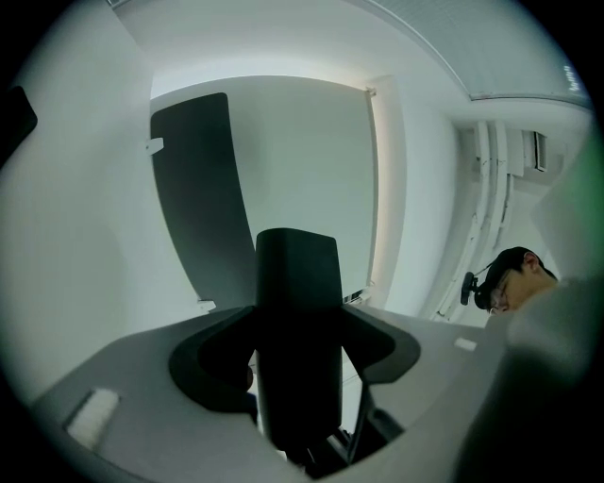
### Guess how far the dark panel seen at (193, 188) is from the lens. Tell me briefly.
Along the camera's viewing axis, the dark panel seen at (193, 188) is 32.5 centimetres out.

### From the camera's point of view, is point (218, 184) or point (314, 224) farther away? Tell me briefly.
As for point (314, 224) and point (218, 184), the farther away is point (314, 224).

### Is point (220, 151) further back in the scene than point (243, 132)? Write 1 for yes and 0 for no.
0

